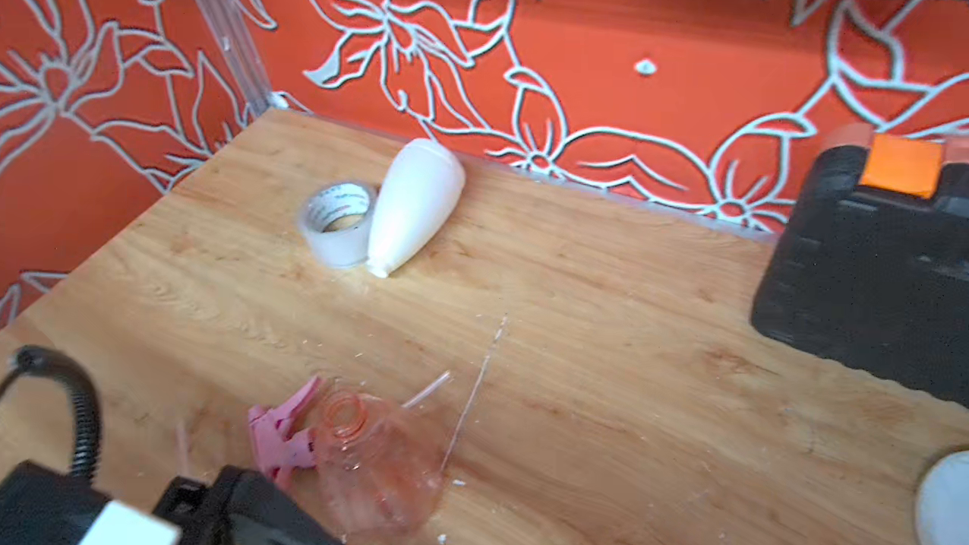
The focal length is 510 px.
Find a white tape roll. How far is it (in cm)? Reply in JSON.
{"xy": [347, 199], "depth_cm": 61.8}
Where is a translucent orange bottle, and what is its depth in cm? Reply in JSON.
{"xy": [377, 452], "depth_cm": 34.0}
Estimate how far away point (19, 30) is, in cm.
58.3
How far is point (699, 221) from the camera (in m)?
0.568
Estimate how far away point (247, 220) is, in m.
0.667
